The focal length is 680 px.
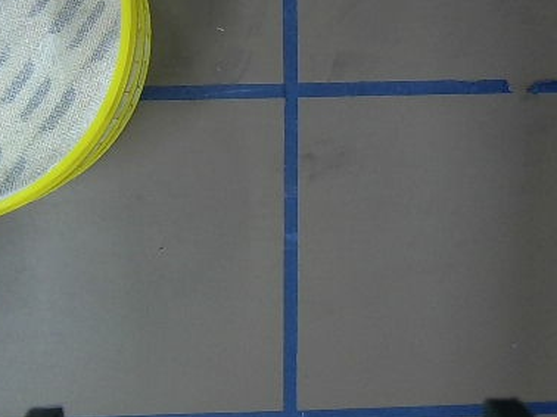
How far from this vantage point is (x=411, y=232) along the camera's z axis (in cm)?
49.7

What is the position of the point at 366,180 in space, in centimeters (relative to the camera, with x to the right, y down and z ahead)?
(6.1, -2.0, 48.6)

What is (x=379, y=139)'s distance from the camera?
0.48 meters

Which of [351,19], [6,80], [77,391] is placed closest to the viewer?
[6,80]

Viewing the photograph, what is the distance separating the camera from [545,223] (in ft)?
1.66

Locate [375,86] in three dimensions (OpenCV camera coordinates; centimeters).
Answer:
(6.7, -8.5, 47.4)

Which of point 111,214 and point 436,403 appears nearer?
point 111,214

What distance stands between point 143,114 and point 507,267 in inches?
11.14

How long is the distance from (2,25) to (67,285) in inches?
7.69

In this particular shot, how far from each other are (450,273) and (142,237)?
0.22 meters

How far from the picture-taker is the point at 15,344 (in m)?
0.48

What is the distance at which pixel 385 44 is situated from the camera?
0.47 metres

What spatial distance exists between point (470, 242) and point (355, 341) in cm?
10.9

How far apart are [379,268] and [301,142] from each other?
0.11 m

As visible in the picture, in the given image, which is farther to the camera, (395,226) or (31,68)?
(395,226)

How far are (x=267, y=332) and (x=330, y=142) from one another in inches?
5.68

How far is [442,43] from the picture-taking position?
0.47m

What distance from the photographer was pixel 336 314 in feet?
1.65

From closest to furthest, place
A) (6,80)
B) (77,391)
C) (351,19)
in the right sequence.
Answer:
(6,80) → (351,19) → (77,391)

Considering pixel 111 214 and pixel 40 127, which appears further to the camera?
pixel 111 214

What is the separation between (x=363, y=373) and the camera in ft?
1.69

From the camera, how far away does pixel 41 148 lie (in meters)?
0.37

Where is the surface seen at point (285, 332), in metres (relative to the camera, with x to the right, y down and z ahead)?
(0.004, 0.089, 0.501)
